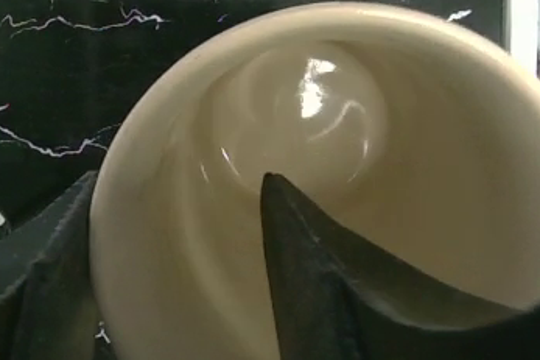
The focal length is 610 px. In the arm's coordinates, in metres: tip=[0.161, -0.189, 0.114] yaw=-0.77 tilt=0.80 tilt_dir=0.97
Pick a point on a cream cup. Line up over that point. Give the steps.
Cream cup: at (356, 134)
Going straight down, the gripper lands at: (184, 189)
Error right in the picture ≈ 0.045 m
Error up in the picture ≈ 0.008 m
Picture right, in the arm's axes = (cos(yaw), sin(yaw)) = (cos(-0.77), sin(-0.77)) = (0.718, -0.696)
Picture up, in the arm's axes = (-sin(yaw), cos(yaw)) = (0.696, 0.718)
Move = error right · picture right + error up · picture up = 0.045 · (0.718, -0.696) + 0.008 · (0.696, 0.718) = (0.038, -0.026) m
Target = tip + move = (0.161, -0.189) + (0.038, -0.026) = (0.199, -0.215) m
Distance to move = √(0.038² + (-0.026)²) = 0.046 m
Lined up to begin with (within 0.02 m)? 0.046 ≥ 0.02, so no
